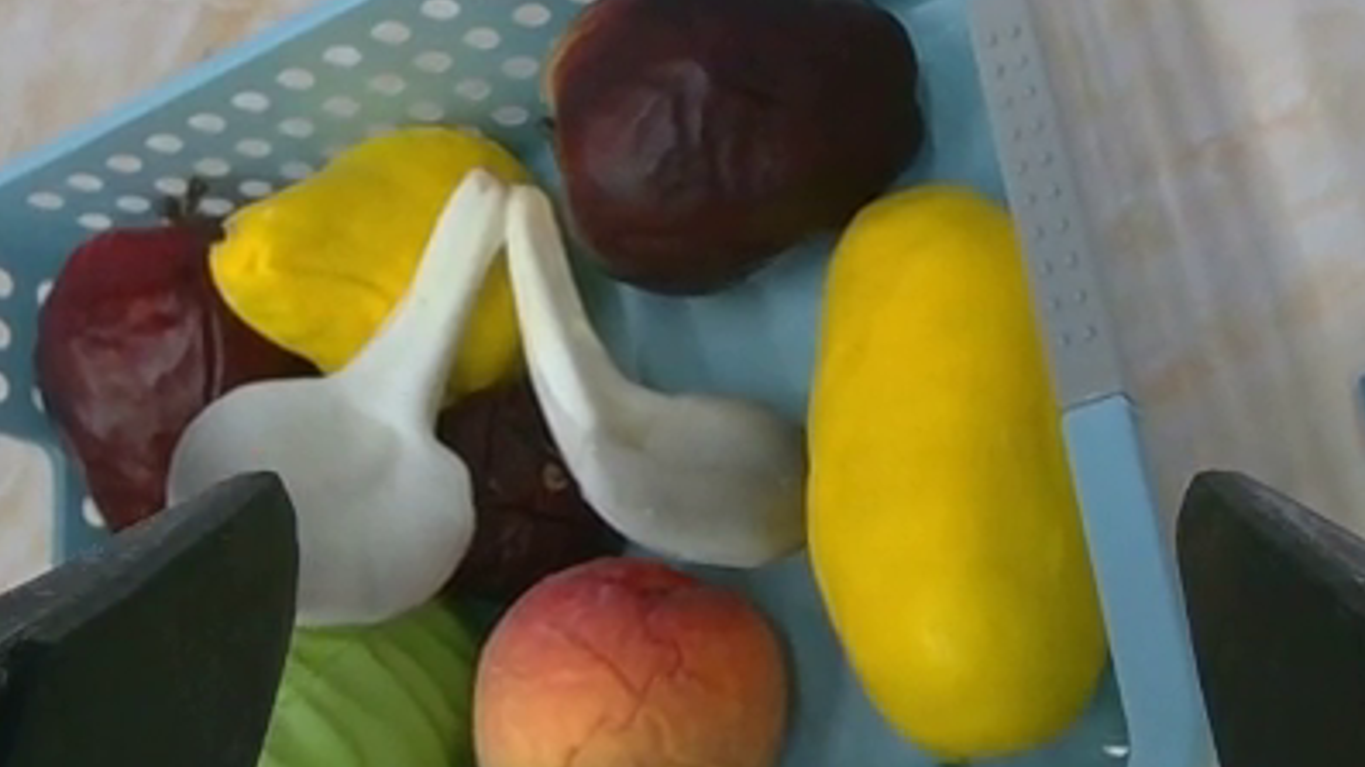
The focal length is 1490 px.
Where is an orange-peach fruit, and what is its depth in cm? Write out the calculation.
Location: (627, 713)
Endpoints: (476, 718), (785, 718)
Apparent span = 785 - 476 = 309 px
Real span: about 6.3 cm
Distance = focal length * real span / apparent span = 1490 * 6.3 / 309 = 30.4 cm
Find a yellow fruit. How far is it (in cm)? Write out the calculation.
Location: (940, 497)
Endpoints: (875, 204), (991, 756)
Apparent span = sqrt((991 - 875)^2 + (756 - 204)^2) = 564 px
Real span: about 11.2 cm
Distance = focal length * real span / apparent span = 1490 * 11.2 / 564 = 29.6 cm
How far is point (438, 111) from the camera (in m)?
0.382
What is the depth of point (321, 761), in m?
0.296
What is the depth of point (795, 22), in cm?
31.6
